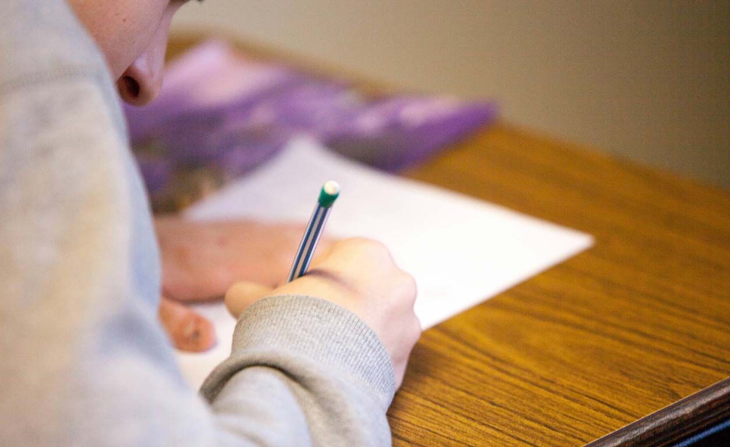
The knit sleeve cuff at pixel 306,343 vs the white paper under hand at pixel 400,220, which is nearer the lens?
The knit sleeve cuff.

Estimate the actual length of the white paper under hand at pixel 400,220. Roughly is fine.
About 10 inches.

